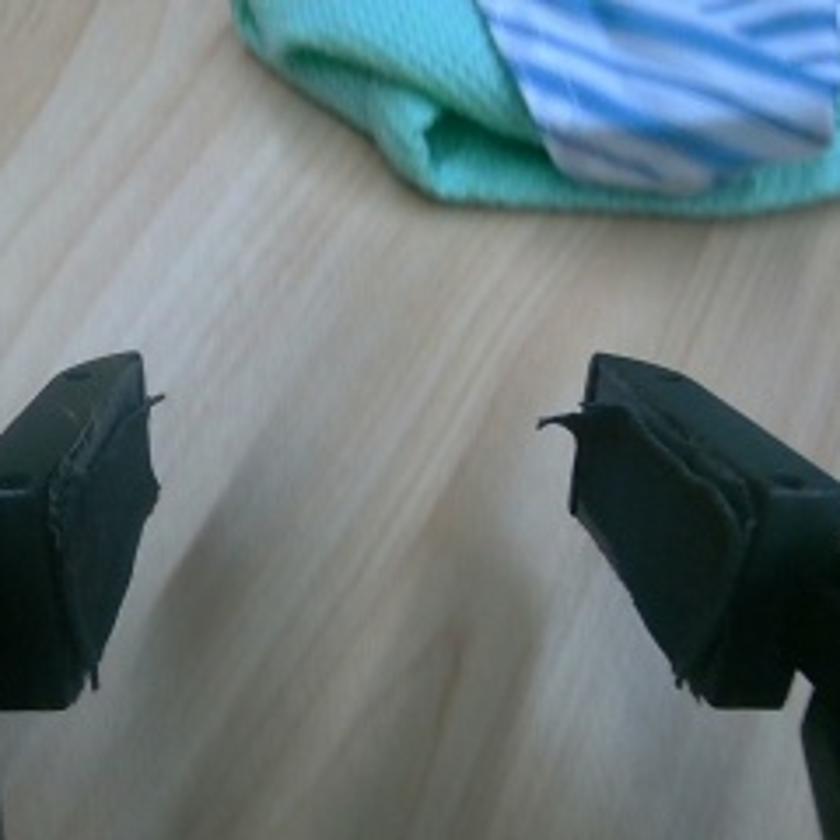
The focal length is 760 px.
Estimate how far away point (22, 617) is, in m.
0.073
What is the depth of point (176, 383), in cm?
12.9
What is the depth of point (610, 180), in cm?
13.6
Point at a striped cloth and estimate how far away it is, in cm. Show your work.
Pixel: (680, 89)
Endpoints: (526, 98), (834, 98)
Apparent size = 834 − 526 = 308 px
Physical size ≈ 4.7 cm
Distance from the camera = focal length × physical size ÷ apparent size = 760 × 4.7 ÷ 308 = 11.6 cm
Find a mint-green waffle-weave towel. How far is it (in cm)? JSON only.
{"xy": [390, 61], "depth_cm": 13.5}
